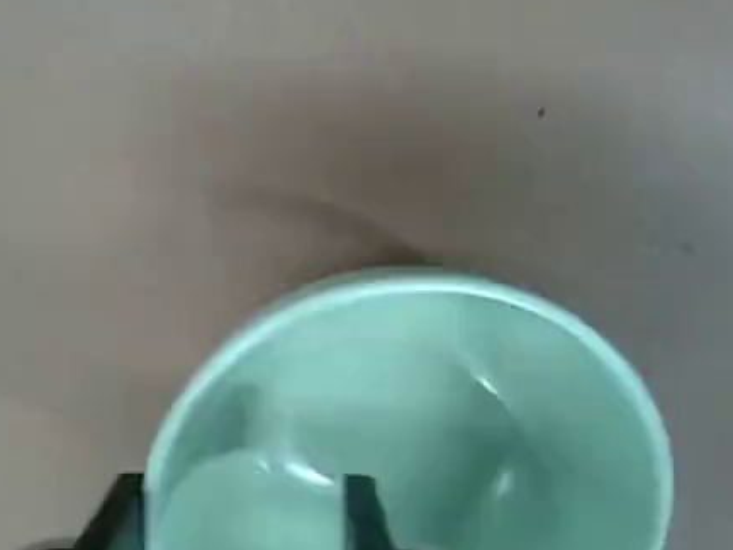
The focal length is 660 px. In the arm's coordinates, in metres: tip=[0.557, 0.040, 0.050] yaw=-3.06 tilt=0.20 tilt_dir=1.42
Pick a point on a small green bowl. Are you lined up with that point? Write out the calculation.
Small green bowl: at (450, 421)
Spot straight below the gripper: (259, 441)
Gap right in the image ≈ 0.053 m
Gap up in the image ≈ 0.007 m
Image right, in the arm's axes = (cos(yaw), sin(yaw)) = (cos(-3.06), sin(-3.06)) = (-0.997, -0.082)
Image up, in the arm's axes = (-sin(yaw), cos(yaw)) = (0.082, -0.997)
Move = gap right × image right + gap up × image up = 0.053 × (-0.997, -0.082) + 0.007 × (0.082, -0.997) = (-0.052, -0.011) m
New position = tip + move = (0.557, 0.040) + (-0.052, -0.011) = (0.505, 0.029) m
Distance to move = √((-0.052)² + (-0.011)²) = 0.053 m
Lined up (within 0.02 m)? 0.053 ≥ 0.02, so no
